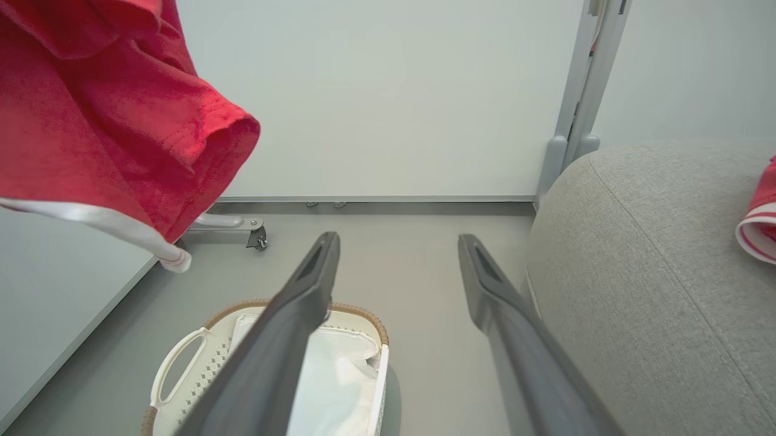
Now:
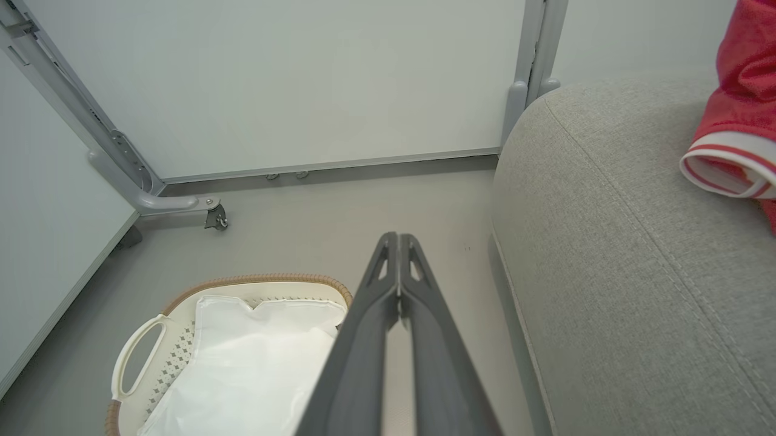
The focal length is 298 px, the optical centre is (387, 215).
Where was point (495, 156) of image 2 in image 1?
[529, 204]
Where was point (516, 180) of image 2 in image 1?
[557, 234]
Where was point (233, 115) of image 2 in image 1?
[286, 147]
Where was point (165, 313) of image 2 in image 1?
[207, 327]
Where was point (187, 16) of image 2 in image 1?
[260, 58]
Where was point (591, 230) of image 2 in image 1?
[636, 293]
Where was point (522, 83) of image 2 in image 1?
[562, 138]
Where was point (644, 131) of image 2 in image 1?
[691, 201]
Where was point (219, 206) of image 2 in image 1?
[262, 227]
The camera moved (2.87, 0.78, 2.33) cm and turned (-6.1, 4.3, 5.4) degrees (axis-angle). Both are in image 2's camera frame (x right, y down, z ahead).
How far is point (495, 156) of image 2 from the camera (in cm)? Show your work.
In image 1: (529, 204)
Lens distortion: small
Corrected for the turn = (529, 204) rotated by (6.1, -4.3, -5.4) degrees = (501, 161)
Shift in x = 501 - 495 = 6 px, too small to triangulate
Depth by eye: about 84.2 cm
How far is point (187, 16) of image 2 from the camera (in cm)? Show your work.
In image 1: (260, 58)
Lens distortion: too large to triangulate
Depth by eye: about 54.8 cm
